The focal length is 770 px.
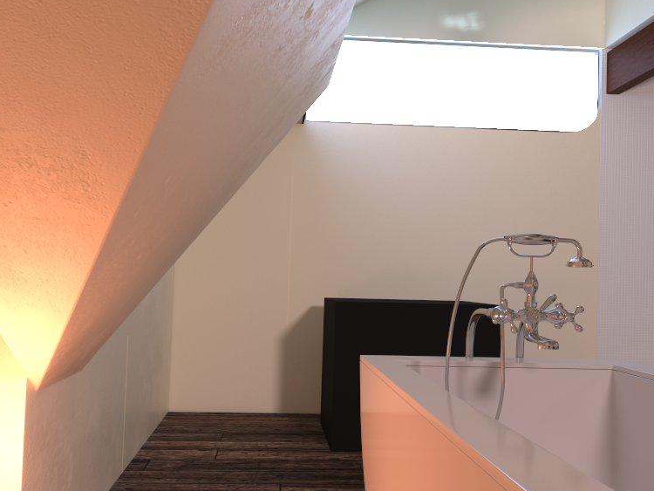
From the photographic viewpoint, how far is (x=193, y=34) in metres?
1.02

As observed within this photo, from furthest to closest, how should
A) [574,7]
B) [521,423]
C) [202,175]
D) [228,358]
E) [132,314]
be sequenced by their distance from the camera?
[574,7], [228,358], [132,314], [521,423], [202,175]

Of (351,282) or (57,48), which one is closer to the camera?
(57,48)

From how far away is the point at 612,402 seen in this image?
86.2 inches

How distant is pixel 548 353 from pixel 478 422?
4.17 meters

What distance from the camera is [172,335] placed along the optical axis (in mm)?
4989

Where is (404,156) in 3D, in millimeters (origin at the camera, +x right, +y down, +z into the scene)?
(516, -594, 5171)

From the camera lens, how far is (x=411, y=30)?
207 inches

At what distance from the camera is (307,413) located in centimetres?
504

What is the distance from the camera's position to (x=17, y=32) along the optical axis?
1011mm

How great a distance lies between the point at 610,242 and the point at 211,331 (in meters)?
2.74

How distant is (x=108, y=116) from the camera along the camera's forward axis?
1.15m

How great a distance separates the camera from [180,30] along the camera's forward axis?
1012 millimetres

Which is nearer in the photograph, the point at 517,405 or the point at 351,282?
the point at 517,405

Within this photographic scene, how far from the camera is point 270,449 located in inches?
156

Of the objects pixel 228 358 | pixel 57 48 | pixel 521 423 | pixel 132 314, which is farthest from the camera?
pixel 228 358

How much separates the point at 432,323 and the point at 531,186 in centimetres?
169

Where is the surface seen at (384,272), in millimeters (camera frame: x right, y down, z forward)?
(384, 179, 5111)

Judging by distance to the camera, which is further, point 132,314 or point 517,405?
point 132,314

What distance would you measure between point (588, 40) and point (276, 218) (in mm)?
2475

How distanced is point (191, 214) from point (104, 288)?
41 cm

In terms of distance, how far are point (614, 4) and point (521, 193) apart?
1420 millimetres

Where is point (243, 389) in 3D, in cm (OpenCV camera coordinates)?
(-54, 94, 502)
